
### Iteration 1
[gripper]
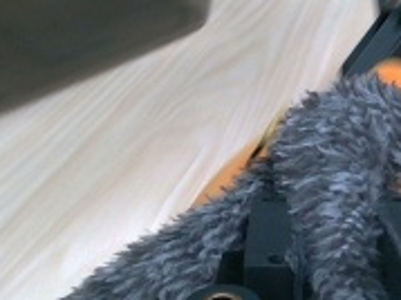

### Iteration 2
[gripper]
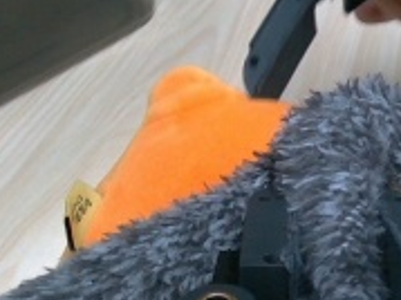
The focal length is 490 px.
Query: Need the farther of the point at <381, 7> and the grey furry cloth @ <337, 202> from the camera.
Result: point at <381, 7>
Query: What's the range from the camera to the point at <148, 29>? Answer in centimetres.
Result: 35.7
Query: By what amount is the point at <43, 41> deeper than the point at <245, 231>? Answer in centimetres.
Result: 22.6
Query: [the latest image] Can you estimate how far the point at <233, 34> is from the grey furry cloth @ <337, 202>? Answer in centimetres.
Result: 27.6
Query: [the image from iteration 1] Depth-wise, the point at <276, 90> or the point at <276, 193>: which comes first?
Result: point at <276, 193>
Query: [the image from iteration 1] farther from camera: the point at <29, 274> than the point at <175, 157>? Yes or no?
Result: no
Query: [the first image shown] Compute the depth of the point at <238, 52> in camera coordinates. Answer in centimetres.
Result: 34.4
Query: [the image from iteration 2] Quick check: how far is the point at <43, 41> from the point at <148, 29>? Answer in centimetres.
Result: 7.5
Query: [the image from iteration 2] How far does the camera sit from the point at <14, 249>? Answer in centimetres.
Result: 23.7
